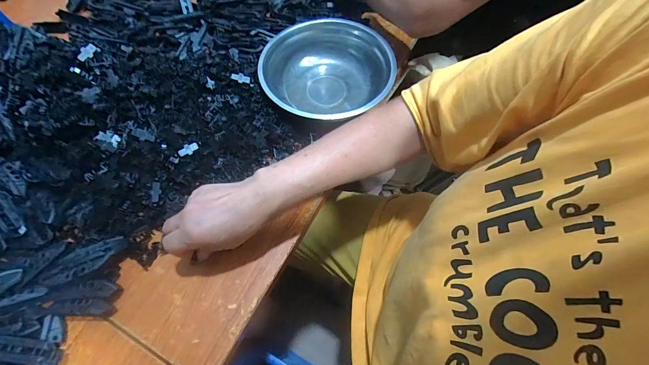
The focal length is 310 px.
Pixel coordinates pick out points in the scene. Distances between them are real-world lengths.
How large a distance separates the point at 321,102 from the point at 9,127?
416 mm

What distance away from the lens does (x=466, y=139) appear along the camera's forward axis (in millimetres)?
309

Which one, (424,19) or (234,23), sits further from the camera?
(234,23)

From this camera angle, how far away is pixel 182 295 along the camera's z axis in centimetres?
37.9

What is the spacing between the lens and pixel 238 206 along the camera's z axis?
33.6 centimetres

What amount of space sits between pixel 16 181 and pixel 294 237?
1.193ft

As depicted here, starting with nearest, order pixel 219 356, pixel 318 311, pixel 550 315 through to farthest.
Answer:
pixel 550 315 < pixel 219 356 < pixel 318 311

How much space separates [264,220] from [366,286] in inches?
9.06

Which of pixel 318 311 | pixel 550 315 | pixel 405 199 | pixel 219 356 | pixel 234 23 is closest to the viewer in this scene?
pixel 550 315

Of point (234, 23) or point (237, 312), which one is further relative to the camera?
point (234, 23)

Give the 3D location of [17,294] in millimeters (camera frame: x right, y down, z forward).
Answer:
(-349, 127, 347)

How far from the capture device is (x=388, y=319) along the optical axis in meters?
0.385

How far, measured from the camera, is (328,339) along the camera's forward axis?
34.68 inches

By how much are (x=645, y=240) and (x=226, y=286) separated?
378 mm

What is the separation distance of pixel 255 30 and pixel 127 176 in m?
0.345

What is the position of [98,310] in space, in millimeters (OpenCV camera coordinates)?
(-266, 151, 361)

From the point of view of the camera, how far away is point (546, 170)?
0.711 ft

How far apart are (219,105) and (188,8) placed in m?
0.278

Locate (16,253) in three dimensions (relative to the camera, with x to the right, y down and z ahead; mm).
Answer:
(-380, 87, 378)

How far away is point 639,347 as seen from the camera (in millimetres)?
156

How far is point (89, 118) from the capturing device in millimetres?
380

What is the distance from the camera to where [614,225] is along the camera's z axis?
0.178m

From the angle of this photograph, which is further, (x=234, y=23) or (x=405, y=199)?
(x=234, y=23)
